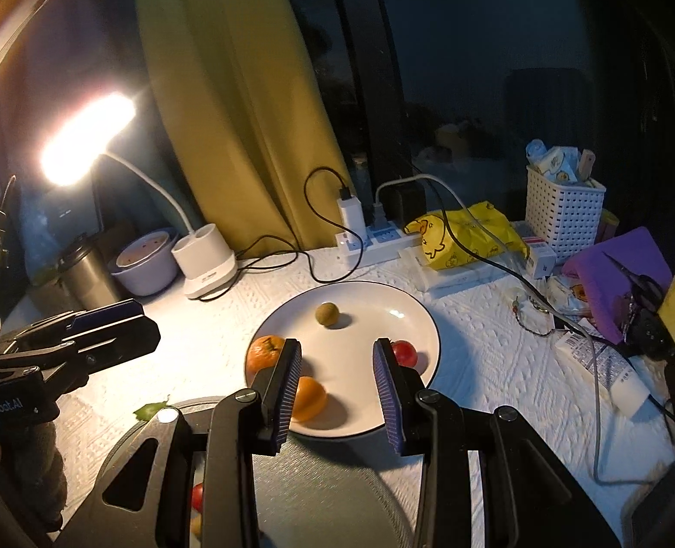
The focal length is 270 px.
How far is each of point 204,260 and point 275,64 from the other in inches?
12.53

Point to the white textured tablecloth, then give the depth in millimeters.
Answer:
(491, 352), 213 millimeters

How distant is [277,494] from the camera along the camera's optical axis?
144 millimetres

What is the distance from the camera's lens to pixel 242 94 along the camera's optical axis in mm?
284

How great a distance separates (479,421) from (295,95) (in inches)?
13.69

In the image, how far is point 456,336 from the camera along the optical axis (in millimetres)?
240

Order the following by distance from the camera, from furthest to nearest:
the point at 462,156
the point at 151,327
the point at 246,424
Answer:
the point at 462,156 → the point at 151,327 → the point at 246,424

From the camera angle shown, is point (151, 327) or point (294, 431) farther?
point (294, 431)

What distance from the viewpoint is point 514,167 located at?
16.69 inches

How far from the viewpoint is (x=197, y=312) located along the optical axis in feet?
1.164

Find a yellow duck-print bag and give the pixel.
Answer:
[461,235]

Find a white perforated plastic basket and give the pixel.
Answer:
(564,213)

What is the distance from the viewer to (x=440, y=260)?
0.931 ft

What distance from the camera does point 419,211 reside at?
347 mm

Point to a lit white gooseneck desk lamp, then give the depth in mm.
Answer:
[206, 261], 406 mm

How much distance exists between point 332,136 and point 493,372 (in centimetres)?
32.3

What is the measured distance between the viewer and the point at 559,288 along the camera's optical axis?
0.715ft

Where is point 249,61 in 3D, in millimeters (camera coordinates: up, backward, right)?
(274, -247, -113)

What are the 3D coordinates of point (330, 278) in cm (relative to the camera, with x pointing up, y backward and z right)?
(-0.6, -36.7, -1.0)

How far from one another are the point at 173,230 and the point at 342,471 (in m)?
0.478

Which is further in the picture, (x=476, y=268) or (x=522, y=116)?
(x=522, y=116)
